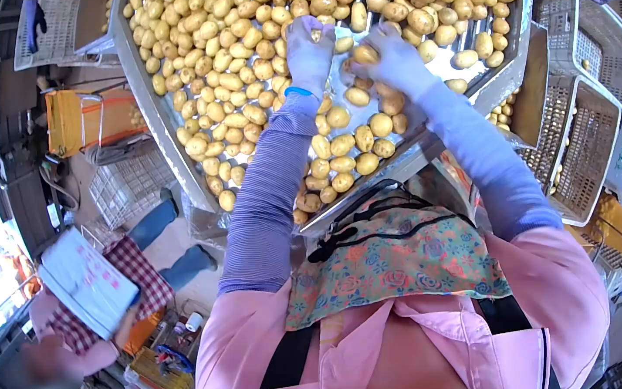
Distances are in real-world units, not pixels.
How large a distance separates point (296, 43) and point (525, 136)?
789 millimetres

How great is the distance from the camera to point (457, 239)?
26.1 cm

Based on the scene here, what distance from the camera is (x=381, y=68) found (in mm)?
375

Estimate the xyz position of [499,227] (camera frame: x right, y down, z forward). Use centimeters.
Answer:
(23.8, 4.7, 27.6)

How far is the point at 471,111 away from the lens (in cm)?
32.6

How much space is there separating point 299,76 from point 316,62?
0.034 meters

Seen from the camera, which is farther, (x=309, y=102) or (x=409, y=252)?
(x=309, y=102)

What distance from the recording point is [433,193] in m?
0.469

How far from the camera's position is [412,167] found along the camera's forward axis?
1.615 feet

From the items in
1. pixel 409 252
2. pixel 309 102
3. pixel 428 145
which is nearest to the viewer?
pixel 409 252

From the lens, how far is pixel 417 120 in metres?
0.498

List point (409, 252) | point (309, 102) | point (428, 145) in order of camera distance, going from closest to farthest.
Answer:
1. point (409, 252)
2. point (309, 102)
3. point (428, 145)

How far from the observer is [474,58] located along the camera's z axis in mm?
393

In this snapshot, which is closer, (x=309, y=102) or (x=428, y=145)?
(x=309, y=102)

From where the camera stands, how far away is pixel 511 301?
168mm

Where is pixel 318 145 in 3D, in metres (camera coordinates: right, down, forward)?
(0.015, -0.100, 0.545)

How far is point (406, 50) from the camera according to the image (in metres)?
0.356

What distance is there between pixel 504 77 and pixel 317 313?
50.6 centimetres

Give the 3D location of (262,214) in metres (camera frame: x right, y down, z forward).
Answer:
(-0.063, 0.027, 0.344)

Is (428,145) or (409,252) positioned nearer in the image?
(409,252)

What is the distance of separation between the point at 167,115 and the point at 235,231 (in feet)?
1.431

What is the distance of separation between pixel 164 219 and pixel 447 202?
1832 millimetres

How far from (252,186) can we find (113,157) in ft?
3.280
